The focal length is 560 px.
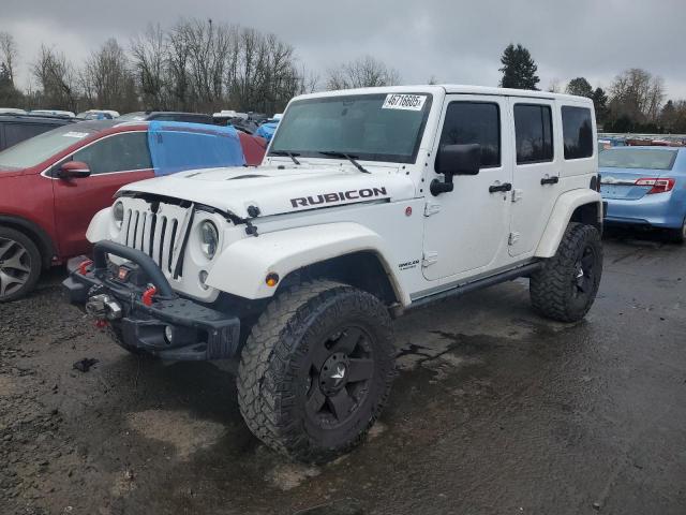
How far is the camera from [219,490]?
273 centimetres

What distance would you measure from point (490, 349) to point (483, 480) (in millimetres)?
1867

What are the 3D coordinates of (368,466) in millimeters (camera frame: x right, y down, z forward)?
(132, 1096, 2951)

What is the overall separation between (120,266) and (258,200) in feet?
3.13

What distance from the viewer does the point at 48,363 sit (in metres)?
4.09

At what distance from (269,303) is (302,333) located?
31 centimetres

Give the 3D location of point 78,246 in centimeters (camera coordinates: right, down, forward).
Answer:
(-264, -11, 561)

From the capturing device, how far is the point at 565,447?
317 centimetres

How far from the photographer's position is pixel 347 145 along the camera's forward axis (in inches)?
153

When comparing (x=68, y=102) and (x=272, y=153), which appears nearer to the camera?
(x=272, y=153)

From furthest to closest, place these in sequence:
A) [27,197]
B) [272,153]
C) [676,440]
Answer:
[27,197] → [272,153] → [676,440]

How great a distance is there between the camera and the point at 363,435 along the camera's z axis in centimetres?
312

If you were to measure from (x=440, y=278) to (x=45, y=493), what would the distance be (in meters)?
2.57

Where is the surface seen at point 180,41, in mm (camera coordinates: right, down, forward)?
(-15090, -20070, 52188)

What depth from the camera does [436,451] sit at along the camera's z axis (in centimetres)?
311

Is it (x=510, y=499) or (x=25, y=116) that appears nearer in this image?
(x=510, y=499)

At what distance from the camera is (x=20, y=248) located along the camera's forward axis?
5250 mm

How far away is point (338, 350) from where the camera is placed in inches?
116

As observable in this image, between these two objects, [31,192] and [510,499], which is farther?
[31,192]

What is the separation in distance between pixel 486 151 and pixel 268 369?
239 cm

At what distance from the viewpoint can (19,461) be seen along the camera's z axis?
290 cm

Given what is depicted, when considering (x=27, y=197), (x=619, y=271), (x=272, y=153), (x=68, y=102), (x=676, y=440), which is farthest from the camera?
(x=68, y=102)

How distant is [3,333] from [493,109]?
4263 millimetres
